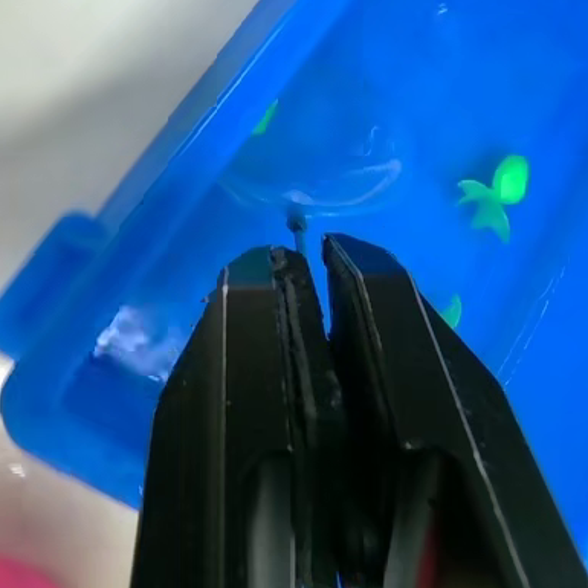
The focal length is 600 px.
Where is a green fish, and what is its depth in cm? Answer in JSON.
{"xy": [507, 190], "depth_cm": 24.5}
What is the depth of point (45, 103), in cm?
17.8
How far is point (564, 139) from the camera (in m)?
0.259
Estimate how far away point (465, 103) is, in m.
0.233
